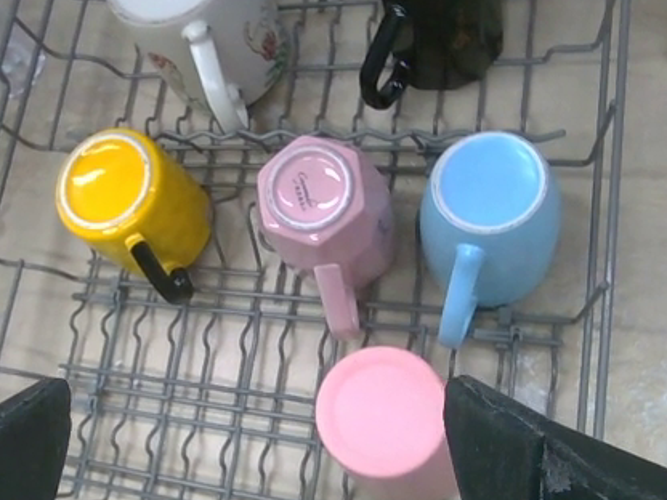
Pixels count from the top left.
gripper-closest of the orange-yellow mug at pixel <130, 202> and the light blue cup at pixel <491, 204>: light blue cup
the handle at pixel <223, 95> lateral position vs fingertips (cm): left 2.3
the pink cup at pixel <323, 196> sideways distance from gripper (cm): right 3.5
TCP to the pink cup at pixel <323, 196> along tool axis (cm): 18.6
